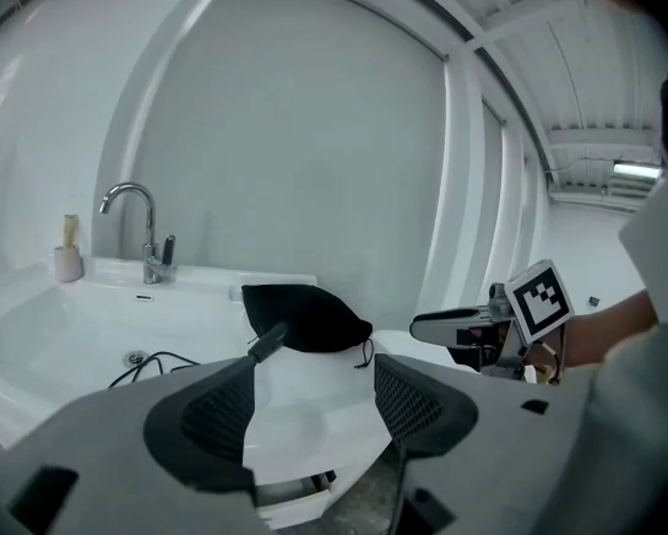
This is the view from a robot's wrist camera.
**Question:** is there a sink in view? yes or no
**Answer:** Yes, a white one

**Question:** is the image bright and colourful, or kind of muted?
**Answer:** Muted, greyish tones

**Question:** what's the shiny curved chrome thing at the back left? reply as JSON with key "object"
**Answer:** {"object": "faucet"}

**Question:** I'd like the distance from the camera to the bag @ (303, 315). (in inches) No need to be exact. Return JSON.
**Answer:** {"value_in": 14}

